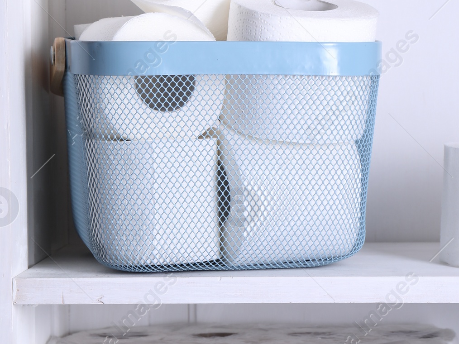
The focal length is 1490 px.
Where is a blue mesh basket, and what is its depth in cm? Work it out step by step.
Position in the image: (219, 152)
Endpoints: (69, 154), (369, 150)
Apparent size = sqrt((369 - 69)^2 + (154 - 150)^2) = 300 px
Actual size ≈ 23.5 cm
Distance = focal length * actual size / apparent size = 1490 * 23.5 / 300 = 116.7 cm
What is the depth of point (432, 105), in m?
1.345
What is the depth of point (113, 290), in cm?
115.2
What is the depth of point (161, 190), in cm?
115.4
